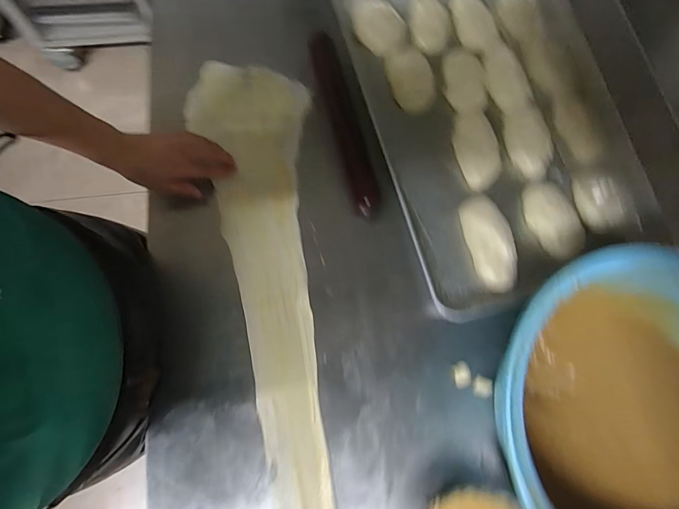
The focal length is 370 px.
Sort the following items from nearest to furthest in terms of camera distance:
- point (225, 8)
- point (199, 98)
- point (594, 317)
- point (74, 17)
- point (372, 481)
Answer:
1. point (372, 481)
2. point (594, 317)
3. point (199, 98)
4. point (225, 8)
5. point (74, 17)

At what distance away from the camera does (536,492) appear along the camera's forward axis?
0.348m

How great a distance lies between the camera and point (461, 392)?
0.496 m

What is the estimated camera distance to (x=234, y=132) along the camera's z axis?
591 millimetres

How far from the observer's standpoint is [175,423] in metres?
0.465

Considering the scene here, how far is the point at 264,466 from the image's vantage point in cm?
45.5

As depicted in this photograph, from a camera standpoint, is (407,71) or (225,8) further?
(225,8)

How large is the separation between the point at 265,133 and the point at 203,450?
0.461 meters

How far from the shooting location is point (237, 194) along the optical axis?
0.559 meters

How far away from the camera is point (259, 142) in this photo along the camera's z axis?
0.591 m

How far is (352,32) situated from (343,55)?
0.075 metres

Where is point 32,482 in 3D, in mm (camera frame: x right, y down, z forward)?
(-185, 137, 224)

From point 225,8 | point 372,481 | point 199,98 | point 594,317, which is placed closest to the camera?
point 372,481

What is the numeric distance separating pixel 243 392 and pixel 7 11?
1.827 meters

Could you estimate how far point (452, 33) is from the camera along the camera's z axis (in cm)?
66.5

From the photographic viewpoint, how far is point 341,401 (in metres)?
0.482

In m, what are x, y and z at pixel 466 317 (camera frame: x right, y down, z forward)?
(0.164, 0.082, 0.480)

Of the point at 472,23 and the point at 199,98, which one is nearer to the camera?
the point at 199,98

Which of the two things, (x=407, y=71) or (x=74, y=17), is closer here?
(x=407, y=71)

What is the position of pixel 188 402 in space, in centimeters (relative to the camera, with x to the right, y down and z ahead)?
(-19.2, 18.8, 47.3)

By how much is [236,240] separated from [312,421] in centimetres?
26.8

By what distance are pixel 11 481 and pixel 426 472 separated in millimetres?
426

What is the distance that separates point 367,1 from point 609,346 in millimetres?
669
